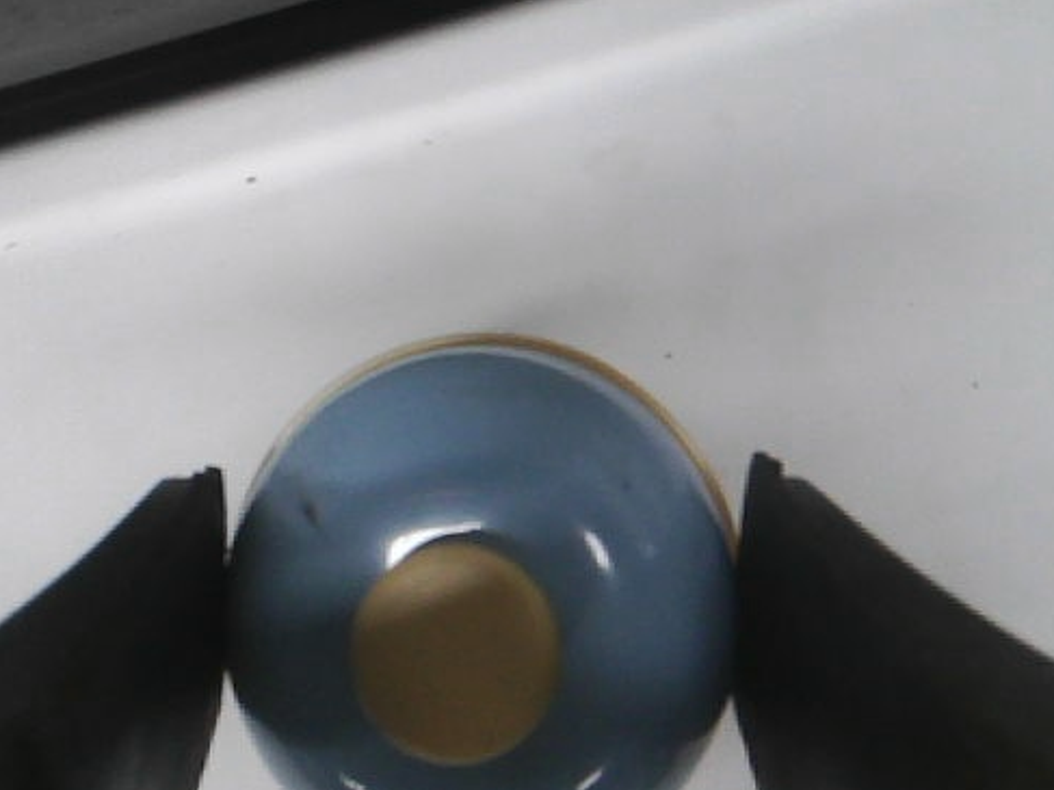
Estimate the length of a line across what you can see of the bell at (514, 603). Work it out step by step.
Real span: about 5.0 cm
Edge pixels: (230, 603), (732, 603)
Span in pixels = 732 - 230 = 502 px
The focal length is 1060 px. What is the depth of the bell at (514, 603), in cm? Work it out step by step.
Depth = focal length * real span / span in pixels = 1060 * 5.0 / 502 = 10.6 cm
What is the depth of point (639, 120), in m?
0.222
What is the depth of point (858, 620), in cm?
8.6
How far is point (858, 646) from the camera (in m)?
0.086
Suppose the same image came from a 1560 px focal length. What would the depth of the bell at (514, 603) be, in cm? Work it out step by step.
Depth = focal length * real span / span in pixels = 1560 * 5.0 / 502 = 15.5 cm
